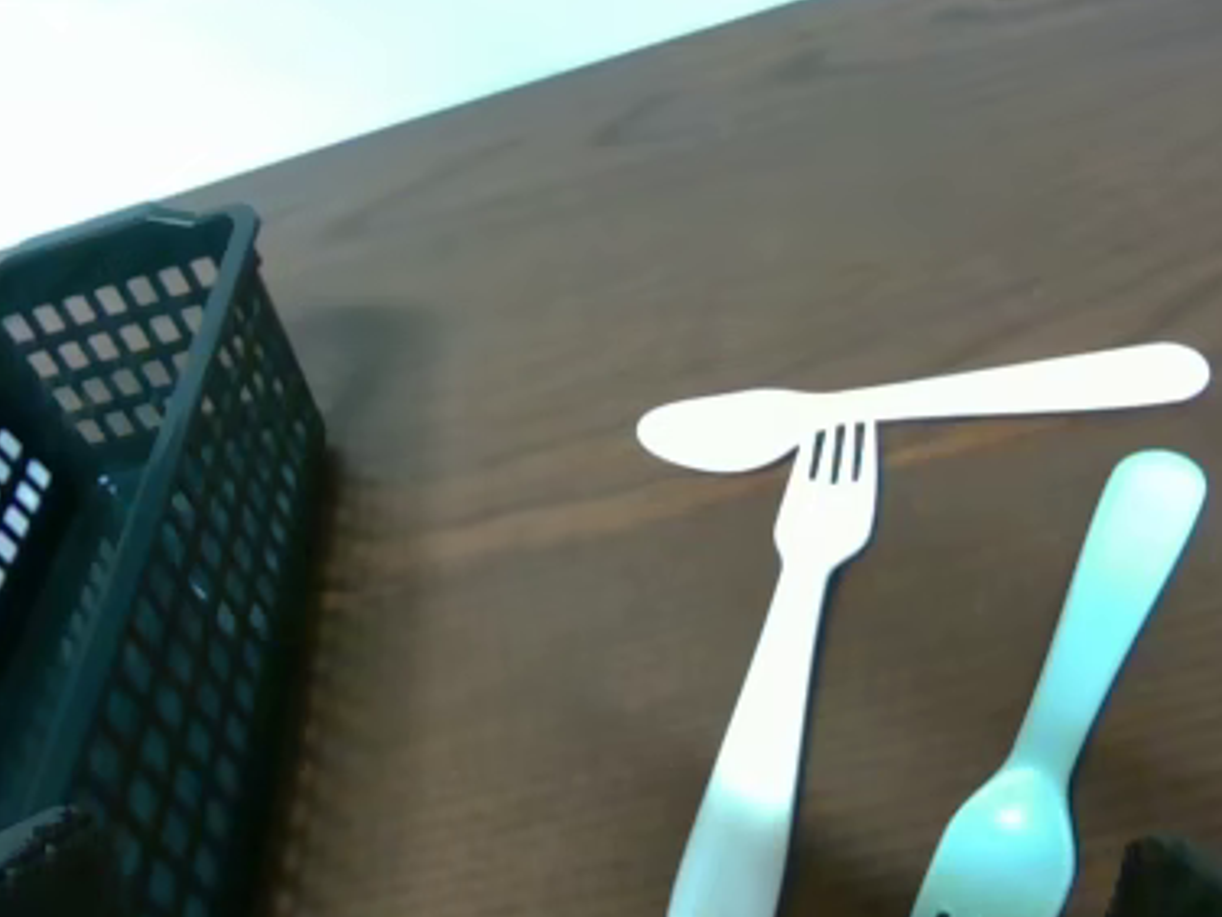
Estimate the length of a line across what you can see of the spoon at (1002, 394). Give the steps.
Actual size ≈ 16.4 cm
Edge pixels: (646, 445), (1206, 365)
Apparent size = √((1206 − 646)² + (445 − 365)²) = 566 px
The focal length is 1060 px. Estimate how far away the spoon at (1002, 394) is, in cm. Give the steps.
Depth = focal length × actual size ÷ apparent size = 1060 × 16.4 ÷ 566 = 30.7 cm
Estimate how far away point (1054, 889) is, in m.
0.211
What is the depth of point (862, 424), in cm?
31.8
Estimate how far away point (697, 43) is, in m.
0.540
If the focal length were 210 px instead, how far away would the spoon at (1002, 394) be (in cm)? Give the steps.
Depth = focal length × actual size ÷ apparent size = 210 × 16.4 ÷ 566 = 6.1 cm
